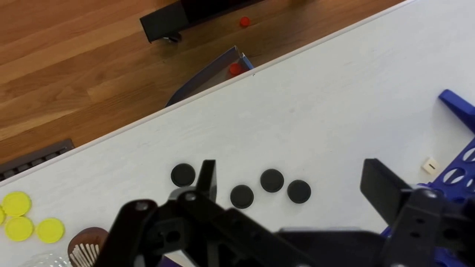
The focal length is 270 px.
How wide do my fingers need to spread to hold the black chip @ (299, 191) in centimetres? 3.1
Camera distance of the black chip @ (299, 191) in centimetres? 36.2
